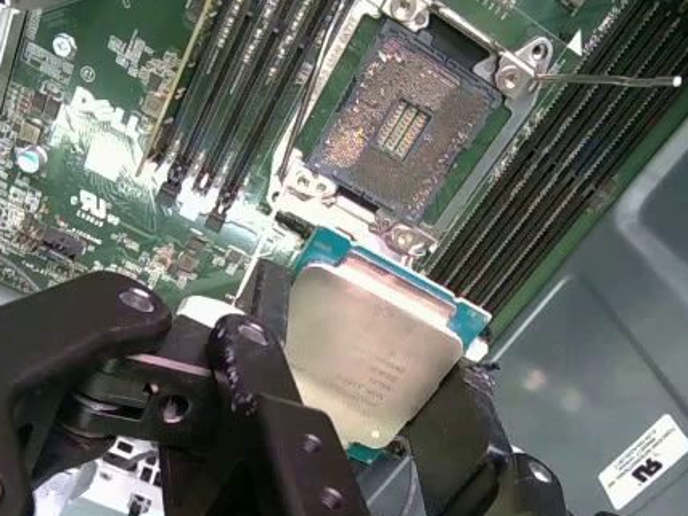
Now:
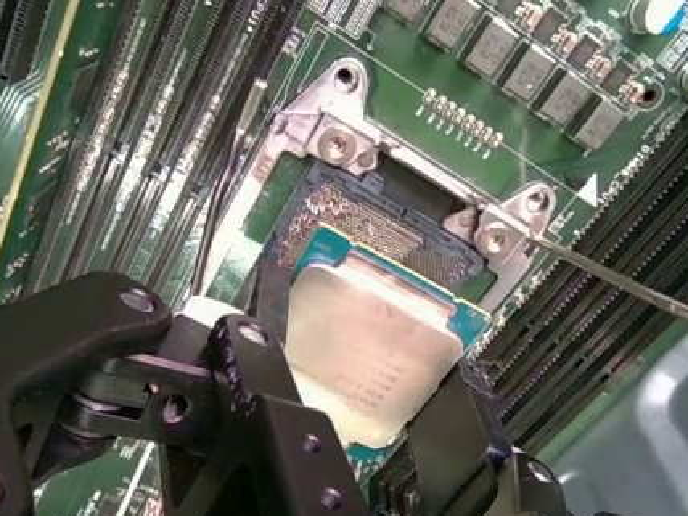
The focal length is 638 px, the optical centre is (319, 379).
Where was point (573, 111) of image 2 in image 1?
out of view
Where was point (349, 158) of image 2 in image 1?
[410, 16]
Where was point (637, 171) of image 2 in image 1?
[609, 27]
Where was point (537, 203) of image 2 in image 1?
[539, 54]
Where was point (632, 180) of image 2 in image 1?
[606, 34]
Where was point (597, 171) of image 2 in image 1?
[581, 27]
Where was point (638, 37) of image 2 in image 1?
out of view
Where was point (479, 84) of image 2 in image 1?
out of view
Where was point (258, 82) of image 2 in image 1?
out of view
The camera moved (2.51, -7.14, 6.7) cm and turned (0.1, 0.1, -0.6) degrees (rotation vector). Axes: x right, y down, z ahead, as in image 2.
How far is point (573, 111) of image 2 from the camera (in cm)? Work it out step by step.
Same point in image 1: out of view, so can't triangulate
Depth by eye ≈ 14.2 cm
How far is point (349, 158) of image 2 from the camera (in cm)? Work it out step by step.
Same point in image 1: (410, 16)
Lens distortion: small
Corrected for the turn = (410, 16) rotated by (-0.1, -0.1, 0.6) degrees = (413, 19)
Parallax in y = 19 - 158 = -139 px
Pixels from centre = 19 - 379 = -360 px
Depth = (focal length * move down - pixels from centre * move ahead) / parallax = (638 * (-7.14) - (-360) * 6.7) / (-139) = (-4555.32 - (-2412)) / (-139) = -2143.32 / (-139) = 15.4 cm
